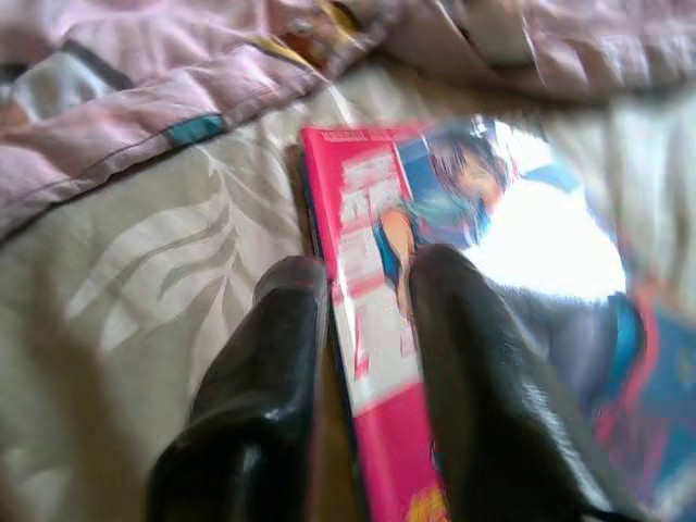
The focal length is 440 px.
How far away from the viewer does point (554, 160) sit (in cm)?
23.7

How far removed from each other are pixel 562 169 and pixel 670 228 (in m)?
0.07

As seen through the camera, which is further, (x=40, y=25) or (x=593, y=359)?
(x=40, y=25)

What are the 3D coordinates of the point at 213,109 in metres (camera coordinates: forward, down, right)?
(0.215, -0.073, -0.064)

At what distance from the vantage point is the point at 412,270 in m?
0.10

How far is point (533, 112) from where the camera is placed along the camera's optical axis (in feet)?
0.88

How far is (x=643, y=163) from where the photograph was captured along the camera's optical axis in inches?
10.23

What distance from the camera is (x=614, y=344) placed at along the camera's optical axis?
164 millimetres

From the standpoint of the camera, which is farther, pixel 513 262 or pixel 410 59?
pixel 410 59

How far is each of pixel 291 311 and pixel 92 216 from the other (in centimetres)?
13.9

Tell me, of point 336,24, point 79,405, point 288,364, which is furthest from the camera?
point 336,24

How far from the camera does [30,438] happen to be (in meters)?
0.15

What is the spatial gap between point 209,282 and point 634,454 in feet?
0.52

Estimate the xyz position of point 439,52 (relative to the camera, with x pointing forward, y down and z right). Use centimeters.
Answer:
(28.3, -13.3, 6.3)

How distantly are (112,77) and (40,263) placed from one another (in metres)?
0.09

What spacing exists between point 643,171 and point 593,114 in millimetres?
48

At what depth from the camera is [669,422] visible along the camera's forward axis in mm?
150

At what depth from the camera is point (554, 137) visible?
0.848ft

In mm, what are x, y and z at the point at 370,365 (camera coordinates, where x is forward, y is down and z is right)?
(151, 37, 9)

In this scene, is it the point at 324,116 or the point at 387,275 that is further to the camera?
the point at 324,116

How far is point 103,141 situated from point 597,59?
30.9 cm

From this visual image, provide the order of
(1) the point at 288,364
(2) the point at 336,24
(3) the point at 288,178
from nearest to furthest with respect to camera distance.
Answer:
(1) the point at 288,364
(3) the point at 288,178
(2) the point at 336,24

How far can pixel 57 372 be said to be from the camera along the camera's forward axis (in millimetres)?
155
